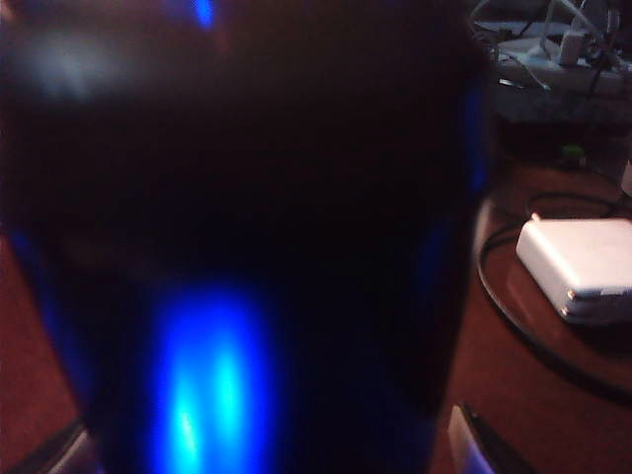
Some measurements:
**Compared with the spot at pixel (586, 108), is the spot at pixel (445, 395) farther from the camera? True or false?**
false

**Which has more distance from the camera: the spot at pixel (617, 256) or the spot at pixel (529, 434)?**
spot at pixel (617, 256)

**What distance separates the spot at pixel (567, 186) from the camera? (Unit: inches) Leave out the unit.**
16.5

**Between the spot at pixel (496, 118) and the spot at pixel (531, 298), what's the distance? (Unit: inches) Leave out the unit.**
10.5

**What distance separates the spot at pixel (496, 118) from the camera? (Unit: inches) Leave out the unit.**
19.2

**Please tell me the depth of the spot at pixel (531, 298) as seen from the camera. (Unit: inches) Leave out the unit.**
11.2

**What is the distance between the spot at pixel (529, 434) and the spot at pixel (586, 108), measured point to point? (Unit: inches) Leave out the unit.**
17.2

